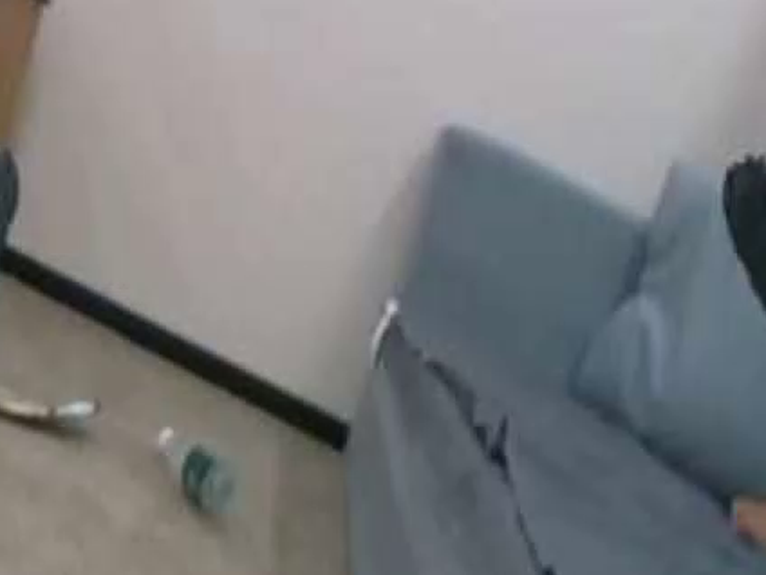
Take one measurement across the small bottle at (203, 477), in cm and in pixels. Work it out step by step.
Actual size ~ 15.7 cm
Edge pixels: (160, 434), (228, 502)
Apparent size = sqrt((228 - 160)**2 + (502 - 434)**2) = 96 px
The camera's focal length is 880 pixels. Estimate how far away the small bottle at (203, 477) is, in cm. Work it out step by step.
Distance = focal length * actual size / apparent size = 880 * 15.7 / 96 = 143.9 cm
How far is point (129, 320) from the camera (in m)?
1.909
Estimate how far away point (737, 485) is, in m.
1.315
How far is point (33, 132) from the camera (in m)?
1.890
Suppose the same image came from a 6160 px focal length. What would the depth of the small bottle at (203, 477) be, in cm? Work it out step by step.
Distance = focal length * actual size / apparent size = 6160 * 15.7 / 96 = 1007.4 cm
